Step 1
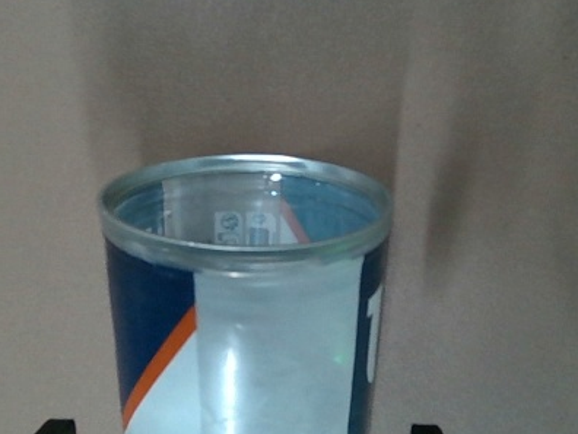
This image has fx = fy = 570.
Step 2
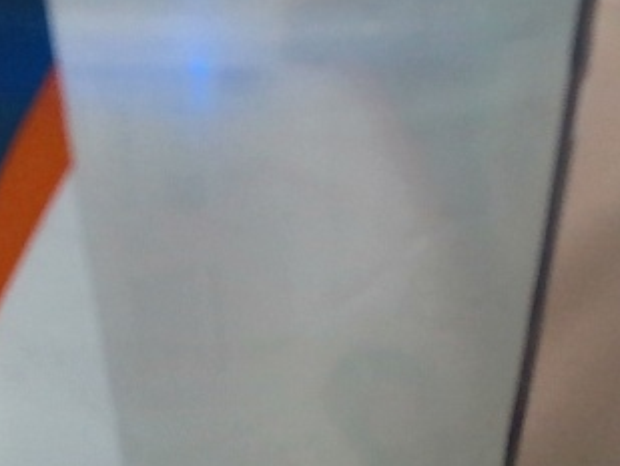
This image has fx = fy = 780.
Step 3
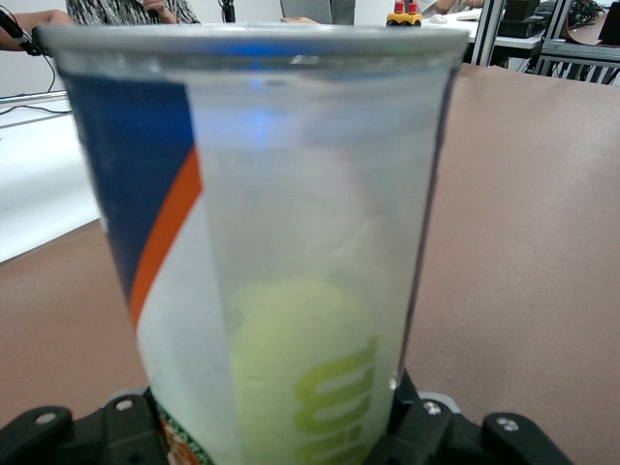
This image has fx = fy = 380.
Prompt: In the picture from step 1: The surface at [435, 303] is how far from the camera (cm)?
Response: 18.9 cm

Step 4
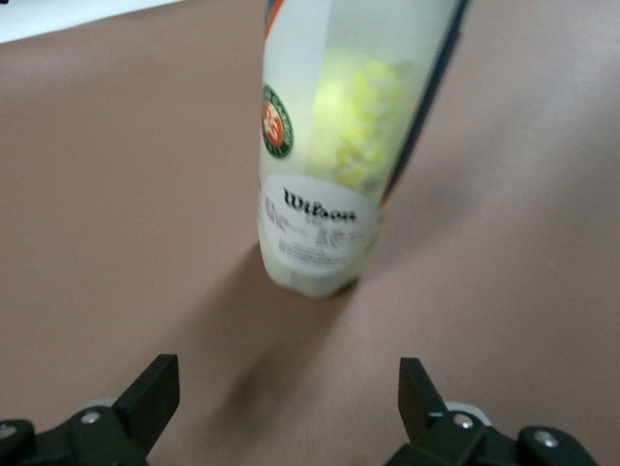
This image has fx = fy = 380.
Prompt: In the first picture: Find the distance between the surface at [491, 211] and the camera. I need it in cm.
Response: 17.7 cm

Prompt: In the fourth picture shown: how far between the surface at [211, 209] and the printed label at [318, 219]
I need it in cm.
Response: 12.3 cm

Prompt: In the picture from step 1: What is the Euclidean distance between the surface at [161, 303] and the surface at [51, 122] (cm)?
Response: 9.2 cm

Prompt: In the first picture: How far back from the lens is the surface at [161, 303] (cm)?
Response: 11.9 cm

